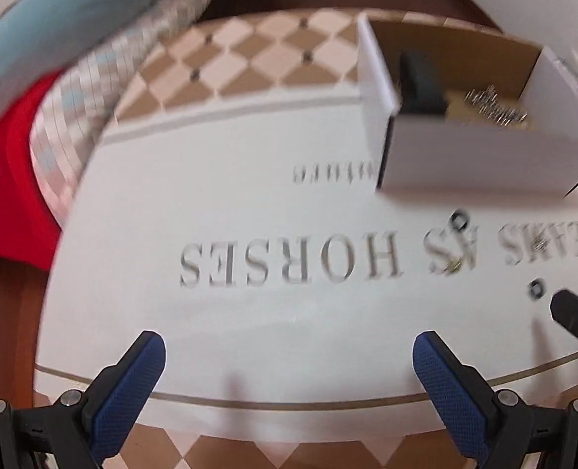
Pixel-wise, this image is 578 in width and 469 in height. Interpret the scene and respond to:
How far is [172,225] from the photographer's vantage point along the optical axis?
211 mm

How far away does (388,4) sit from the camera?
113.5cm

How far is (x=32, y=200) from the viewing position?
0.942 ft

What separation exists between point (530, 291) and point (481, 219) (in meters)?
0.062

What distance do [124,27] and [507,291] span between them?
1.965 ft

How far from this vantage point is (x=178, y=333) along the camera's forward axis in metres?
0.177

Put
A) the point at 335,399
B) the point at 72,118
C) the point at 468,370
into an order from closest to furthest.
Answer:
the point at 468,370 < the point at 335,399 < the point at 72,118

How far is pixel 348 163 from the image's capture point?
21.2cm

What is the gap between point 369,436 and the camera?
13.8 cm

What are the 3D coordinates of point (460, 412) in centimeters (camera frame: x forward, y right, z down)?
(6.7, 5.0, 5.2)

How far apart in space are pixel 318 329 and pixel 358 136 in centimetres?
14.5

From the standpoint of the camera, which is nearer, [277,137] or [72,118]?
[277,137]

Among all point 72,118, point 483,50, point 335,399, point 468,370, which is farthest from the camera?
point 72,118

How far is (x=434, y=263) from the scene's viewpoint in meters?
0.174

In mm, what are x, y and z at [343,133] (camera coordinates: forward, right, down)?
(225, 42, -78)

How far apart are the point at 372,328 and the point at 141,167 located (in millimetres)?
223

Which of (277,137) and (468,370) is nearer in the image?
(468,370)

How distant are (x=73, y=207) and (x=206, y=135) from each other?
14.8cm

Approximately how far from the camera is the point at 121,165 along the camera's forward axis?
0.810 ft

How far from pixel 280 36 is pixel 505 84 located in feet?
0.817

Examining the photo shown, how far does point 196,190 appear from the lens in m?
0.220

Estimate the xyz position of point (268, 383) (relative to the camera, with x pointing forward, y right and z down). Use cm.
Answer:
(15.8, -1.2, 8.5)
